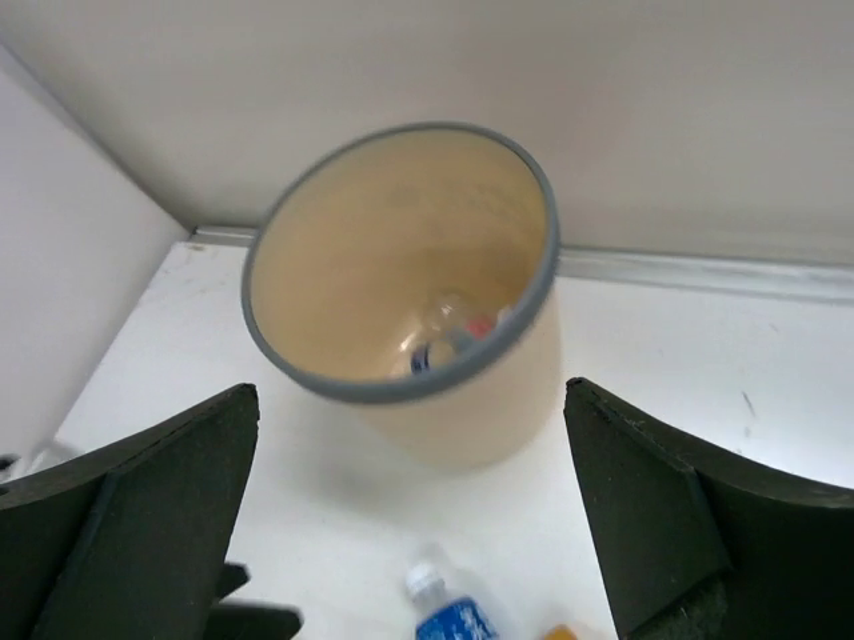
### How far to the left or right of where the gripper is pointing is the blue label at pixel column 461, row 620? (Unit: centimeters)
3.0 to the right

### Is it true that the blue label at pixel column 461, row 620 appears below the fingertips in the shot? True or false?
true

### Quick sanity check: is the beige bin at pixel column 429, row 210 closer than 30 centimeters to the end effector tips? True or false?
false

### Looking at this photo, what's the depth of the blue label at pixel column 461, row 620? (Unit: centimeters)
41.4

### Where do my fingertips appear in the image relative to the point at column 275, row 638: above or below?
above

